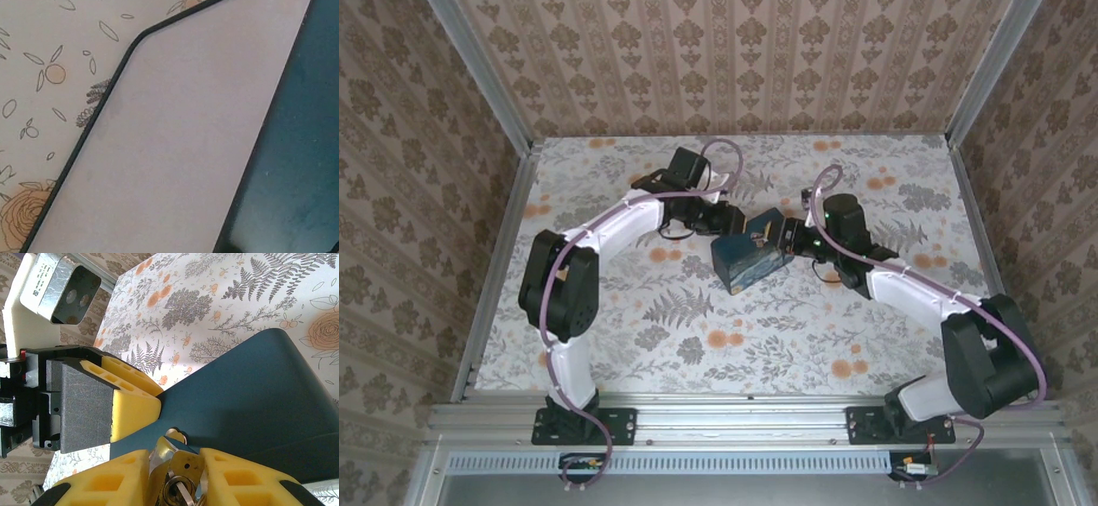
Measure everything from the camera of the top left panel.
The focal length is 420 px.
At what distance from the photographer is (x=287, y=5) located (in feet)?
0.373

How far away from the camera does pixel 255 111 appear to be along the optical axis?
0.332 feet

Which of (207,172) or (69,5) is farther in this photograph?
(69,5)

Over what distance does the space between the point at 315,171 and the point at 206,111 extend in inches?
1.34

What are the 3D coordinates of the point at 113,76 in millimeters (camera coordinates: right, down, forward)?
(-27, -24, 209)

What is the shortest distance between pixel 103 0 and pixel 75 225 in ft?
0.369

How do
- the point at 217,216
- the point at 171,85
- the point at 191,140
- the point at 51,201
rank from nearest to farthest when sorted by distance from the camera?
the point at 217,216 → the point at 191,140 → the point at 171,85 → the point at 51,201

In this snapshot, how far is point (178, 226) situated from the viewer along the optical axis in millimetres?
102

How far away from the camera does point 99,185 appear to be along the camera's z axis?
0.153m

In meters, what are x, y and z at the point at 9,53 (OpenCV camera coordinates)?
(-0.069, -0.032, 0.185)

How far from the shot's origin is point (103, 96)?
20.6cm

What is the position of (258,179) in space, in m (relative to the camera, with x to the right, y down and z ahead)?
(0.020, 0.012, 0.093)

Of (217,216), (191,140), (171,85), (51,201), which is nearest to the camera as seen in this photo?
(217,216)

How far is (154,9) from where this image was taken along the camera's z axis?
225mm

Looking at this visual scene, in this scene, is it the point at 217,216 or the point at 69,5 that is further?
the point at 69,5

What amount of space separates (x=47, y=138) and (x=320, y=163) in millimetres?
129

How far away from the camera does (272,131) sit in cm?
9.6

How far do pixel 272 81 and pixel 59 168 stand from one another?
0.408 ft

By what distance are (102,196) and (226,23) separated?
7.3 centimetres

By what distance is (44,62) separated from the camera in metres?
0.193

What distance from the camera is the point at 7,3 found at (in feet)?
0.605

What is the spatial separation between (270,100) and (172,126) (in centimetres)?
4.0

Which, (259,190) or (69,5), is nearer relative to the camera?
(259,190)
